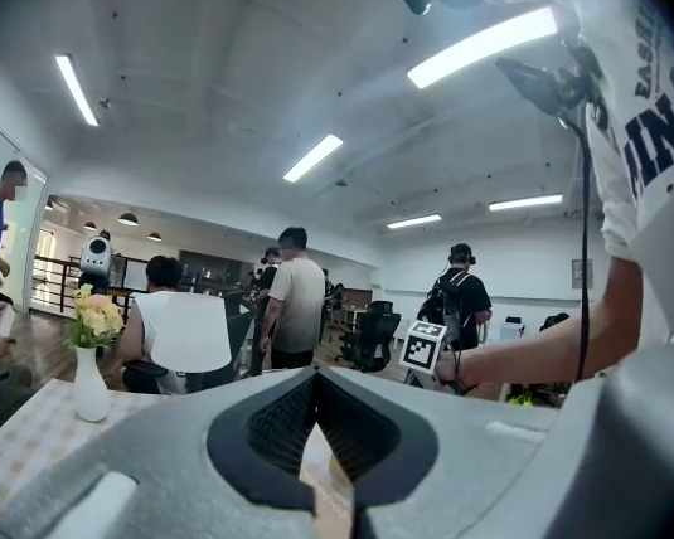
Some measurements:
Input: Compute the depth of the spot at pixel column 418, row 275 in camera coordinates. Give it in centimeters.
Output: 482.7 cm
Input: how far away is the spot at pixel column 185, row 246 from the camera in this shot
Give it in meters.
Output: 4.216 m
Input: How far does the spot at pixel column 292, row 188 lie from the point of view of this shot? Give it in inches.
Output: 161.4 in
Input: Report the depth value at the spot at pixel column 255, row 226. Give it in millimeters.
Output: 3518 mm
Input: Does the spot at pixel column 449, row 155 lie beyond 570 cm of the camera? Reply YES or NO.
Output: NO
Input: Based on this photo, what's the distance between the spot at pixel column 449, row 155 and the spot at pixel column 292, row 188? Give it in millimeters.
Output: 3158 mm
